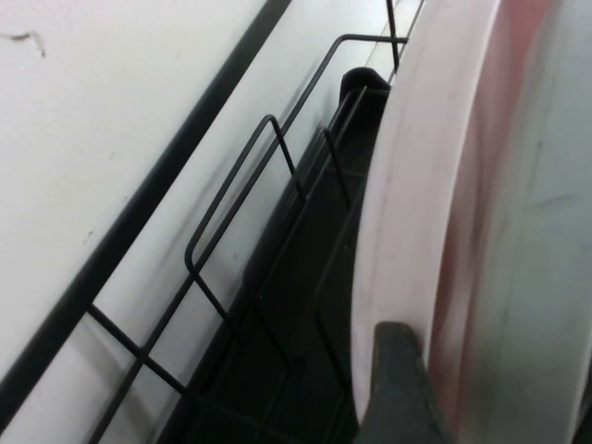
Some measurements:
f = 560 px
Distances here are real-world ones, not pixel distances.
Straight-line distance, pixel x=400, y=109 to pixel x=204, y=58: 12.1 cm.
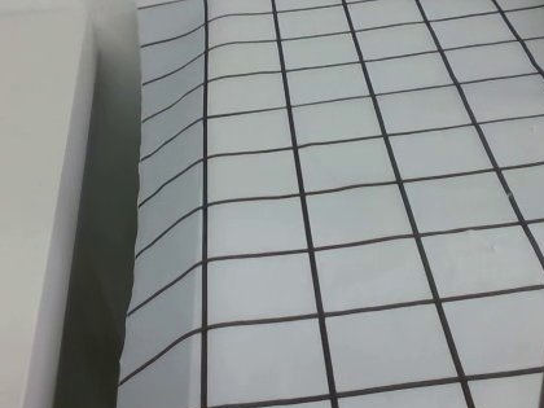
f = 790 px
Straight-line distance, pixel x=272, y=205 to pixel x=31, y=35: 25.7 cm.
